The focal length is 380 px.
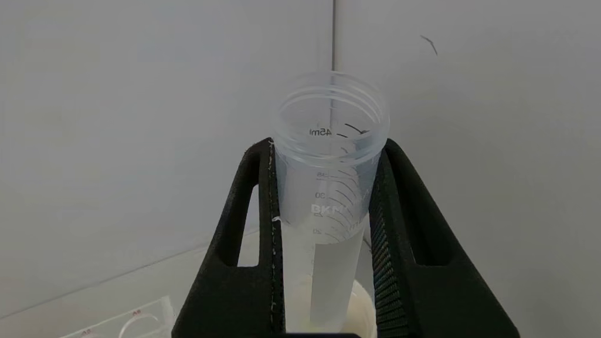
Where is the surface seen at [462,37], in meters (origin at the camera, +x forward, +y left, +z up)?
(0.205, -0.087, 0.070)

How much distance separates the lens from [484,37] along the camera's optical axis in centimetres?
19.3

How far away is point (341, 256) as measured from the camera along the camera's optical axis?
0.549 feet

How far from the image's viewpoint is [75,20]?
0.806 feet

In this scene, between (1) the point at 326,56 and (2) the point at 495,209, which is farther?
(1) the point at 326,56

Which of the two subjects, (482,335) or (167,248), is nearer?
(482,335)

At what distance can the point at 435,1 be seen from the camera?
0.704 feet

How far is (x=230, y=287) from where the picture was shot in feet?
0.333

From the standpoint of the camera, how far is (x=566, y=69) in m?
0.161

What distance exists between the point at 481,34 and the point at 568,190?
0.085 meters

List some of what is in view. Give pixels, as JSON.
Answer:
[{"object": "clear empty tube", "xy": [329, 185]}]

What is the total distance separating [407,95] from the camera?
26.5 cm

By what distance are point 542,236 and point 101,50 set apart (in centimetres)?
29.6

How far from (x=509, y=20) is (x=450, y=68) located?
0.046 metres

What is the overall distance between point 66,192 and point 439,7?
12.25 inches

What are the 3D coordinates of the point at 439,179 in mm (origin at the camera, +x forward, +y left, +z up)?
(262, -94, -7)

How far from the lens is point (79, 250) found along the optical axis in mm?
353

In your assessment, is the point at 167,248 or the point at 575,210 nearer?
the point at 575,210
